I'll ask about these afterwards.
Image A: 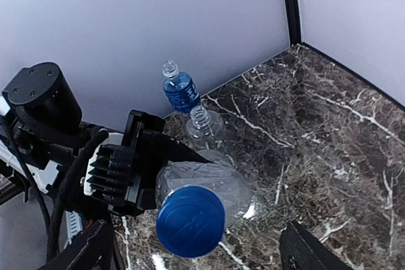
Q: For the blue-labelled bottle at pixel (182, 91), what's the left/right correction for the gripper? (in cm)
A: left 2.9
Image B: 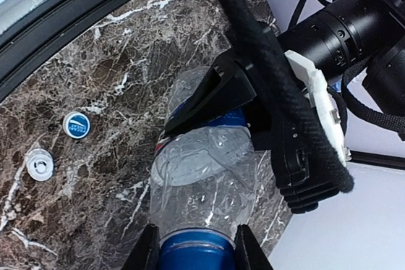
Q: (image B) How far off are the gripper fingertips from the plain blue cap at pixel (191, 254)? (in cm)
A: 1.5
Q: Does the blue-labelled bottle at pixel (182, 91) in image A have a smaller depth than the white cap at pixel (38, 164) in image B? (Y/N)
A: N
